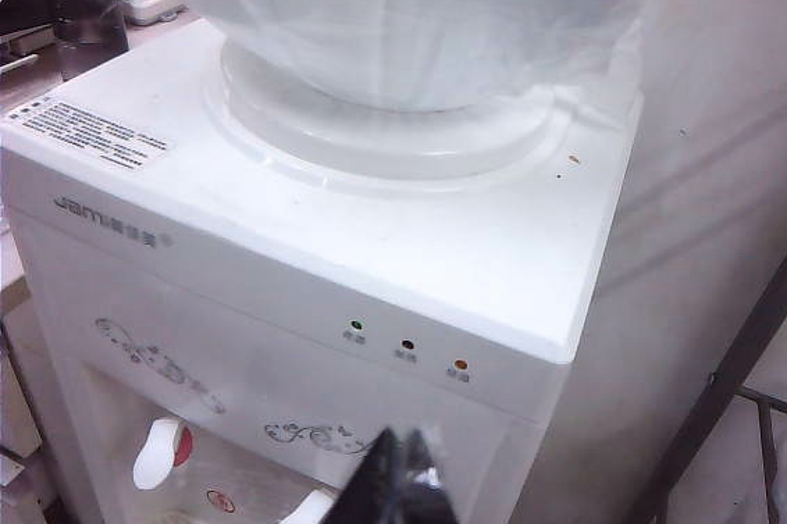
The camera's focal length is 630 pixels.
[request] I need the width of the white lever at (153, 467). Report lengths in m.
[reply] Probably around 0.018 meters.
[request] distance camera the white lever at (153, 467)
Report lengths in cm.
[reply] Its depth is about 34.5 centimeters.
